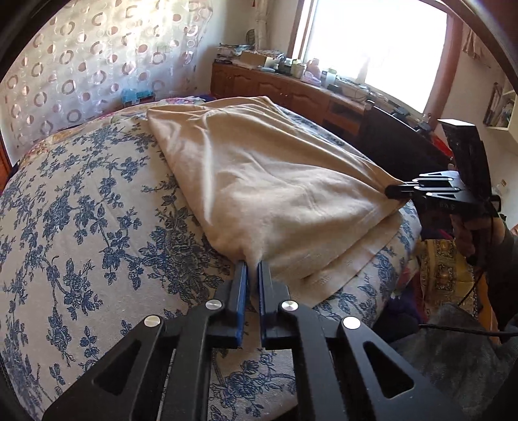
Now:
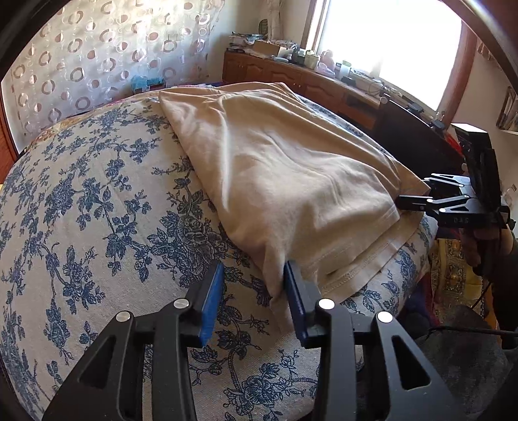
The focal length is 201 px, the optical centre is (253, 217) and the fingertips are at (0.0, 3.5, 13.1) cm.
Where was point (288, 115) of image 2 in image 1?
[269, 130]
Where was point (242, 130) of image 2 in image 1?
[223, 147]
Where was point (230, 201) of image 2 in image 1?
[212, 215]
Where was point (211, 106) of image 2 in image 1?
[195, 124]
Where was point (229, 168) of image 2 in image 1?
[211, 185]
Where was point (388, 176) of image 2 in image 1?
[366, 182]
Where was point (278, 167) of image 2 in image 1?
[257, 182]
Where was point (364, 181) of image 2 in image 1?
[340, 190]
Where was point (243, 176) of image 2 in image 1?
[224, 193]
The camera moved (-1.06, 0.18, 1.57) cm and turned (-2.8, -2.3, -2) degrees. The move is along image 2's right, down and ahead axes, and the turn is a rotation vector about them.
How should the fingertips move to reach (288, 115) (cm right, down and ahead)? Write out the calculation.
In image 1: (269, 130)
Lens distortion: too large to triangulate
Depth by eye ~ 23.7 cm
Right of the camera ~ 4.5 cm
Down from the camera ~ -13.5 cm
From the fingertips = (right, down, depth) - fingertips = (4.5, -13.5, 23.7) - (0.0, 3.5, 13.1) = (4.5, -17.0, 10.6) cm
If I closed now, would that point be between the fingertips? no
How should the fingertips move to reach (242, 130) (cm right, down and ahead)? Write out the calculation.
In image 1: (223, 147)
Lens distortion: small
Without the rotation = (223, 147) rotated by (2.8, 2.3, 2) degrees = (233, 135)
Disparity in x = 233 - 242 = -9 px, too small to triangulate
Depth by eye ~ 21.1 cm
Right of the camera ~ -1.3 cm
Down from the camera ~ -9.8 cm
From the fingertips = (right, down, depth) - fingertips = (-1.3, -9.8, 21.1) - (0.0, 3.5, 13.1) = (-1.3, -13.3, 8.0) cm
If I closed now, would that point be between the fingertips? no
